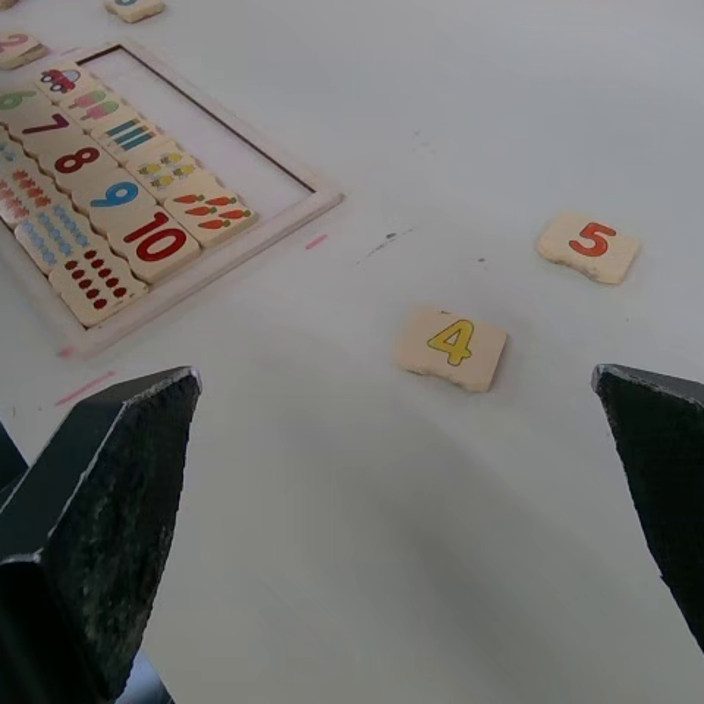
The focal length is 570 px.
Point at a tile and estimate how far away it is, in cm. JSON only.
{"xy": [440, 343], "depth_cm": 20.5}
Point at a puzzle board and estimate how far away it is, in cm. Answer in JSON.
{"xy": [219, 194], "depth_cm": 25.2}
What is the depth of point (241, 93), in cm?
30.1
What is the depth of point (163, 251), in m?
0.233
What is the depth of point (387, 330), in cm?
21.1
